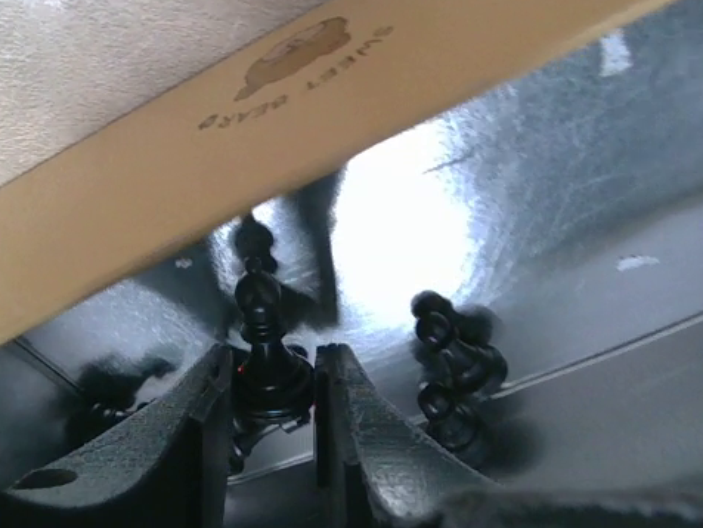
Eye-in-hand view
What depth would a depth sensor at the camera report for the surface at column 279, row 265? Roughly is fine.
It's 14 cm away.
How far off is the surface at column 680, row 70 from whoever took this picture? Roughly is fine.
I'd estimate 12 cm.
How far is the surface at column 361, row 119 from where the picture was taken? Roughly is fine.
The surface at column 361, row 119 sits about 7 cm away.
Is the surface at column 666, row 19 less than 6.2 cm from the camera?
No
